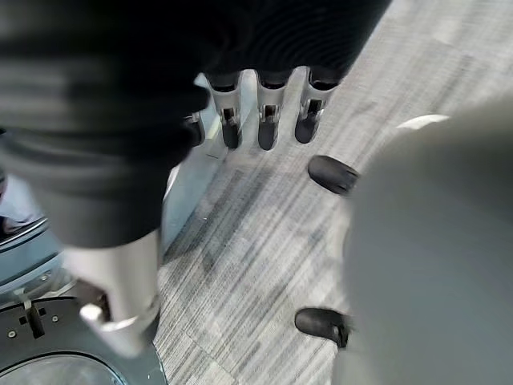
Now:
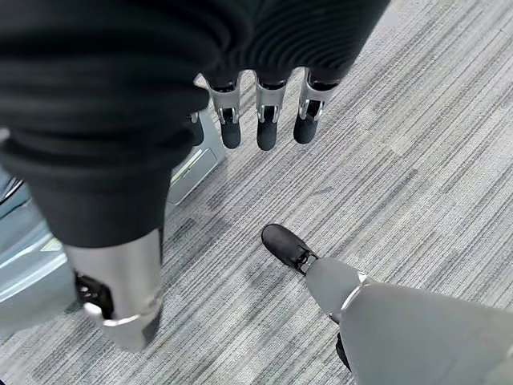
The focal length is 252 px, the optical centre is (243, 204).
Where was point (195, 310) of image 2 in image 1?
[261, 248]
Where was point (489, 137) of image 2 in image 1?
out of view
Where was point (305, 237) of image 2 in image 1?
[354, 163]
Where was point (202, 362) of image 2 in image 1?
[276, 288]
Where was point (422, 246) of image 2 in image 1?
hidden
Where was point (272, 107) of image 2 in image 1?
on the gripper
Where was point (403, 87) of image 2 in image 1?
out of view
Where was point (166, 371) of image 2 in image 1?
[248, 299]
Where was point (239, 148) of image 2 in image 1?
hidden
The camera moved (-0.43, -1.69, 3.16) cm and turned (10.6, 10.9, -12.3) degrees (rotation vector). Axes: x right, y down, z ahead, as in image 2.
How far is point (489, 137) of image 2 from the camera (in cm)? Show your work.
In image 1: out of view, so can't triangulate
Estimated depth ≈ 58.4 cm
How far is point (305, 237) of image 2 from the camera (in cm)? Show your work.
In image 1: (354, 163)
Lens distortion: small
Corrected for the turn = (354, 163) rotated by (-10.6, -10.9, 12.3) degrees = (301, 229)
Shift in y = 229 − 237 = -8 px, too small to triangulate
Estimated depth ≈ 57.0 cm
